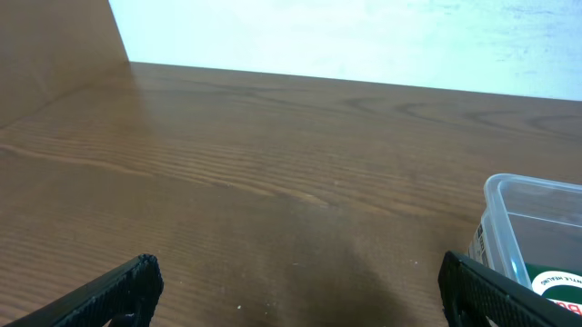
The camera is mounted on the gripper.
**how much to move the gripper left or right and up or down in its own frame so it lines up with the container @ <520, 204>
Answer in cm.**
17.4 right and 5.4 down

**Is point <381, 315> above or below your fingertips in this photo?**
below

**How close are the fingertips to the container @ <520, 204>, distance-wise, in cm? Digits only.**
21.7

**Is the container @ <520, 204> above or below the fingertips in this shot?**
above

